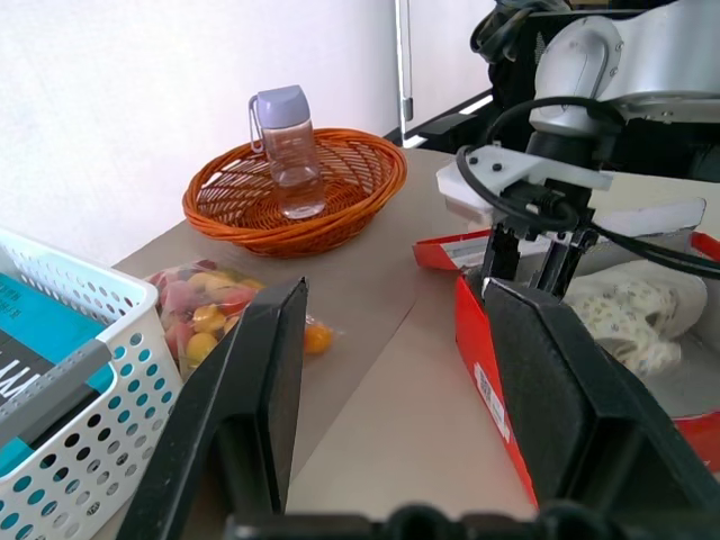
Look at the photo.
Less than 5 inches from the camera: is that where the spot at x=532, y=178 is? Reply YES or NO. NO
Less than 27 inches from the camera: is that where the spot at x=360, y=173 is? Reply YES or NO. YES
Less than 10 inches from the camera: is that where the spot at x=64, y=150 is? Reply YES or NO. NO
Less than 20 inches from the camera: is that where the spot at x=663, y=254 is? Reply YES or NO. YES
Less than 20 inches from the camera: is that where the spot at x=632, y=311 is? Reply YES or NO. YES
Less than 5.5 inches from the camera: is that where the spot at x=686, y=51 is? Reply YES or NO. NO
